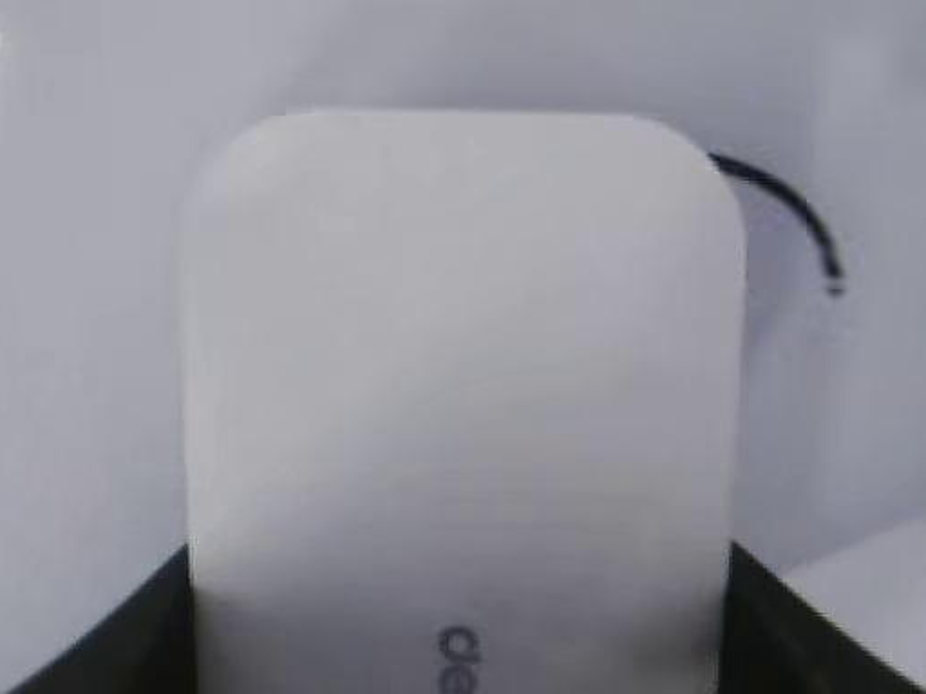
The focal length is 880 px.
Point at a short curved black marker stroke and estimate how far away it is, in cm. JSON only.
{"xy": [802, 208], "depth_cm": 12.9}
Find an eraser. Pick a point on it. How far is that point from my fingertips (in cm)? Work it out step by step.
Where the fingertips would meet: at (455, 586), depth ≈ 12.1 cm
Eraser: at (462, 398), depth ≈ 9.1 cm
Ahead = object depth − fingertip depth = 9.1 − 12.1 = -3.0 cm
Right of the fingertips ≈ 0.1 cm
Down from the fingertips ≈ -2.6 cm
Distance = √(ahead² + right² + down²) = √((-3.0)² + 0.1² + (-2.6)²) = 4.0 cm
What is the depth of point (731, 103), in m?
0.13
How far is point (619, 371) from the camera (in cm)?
9.2
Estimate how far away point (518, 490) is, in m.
0.09
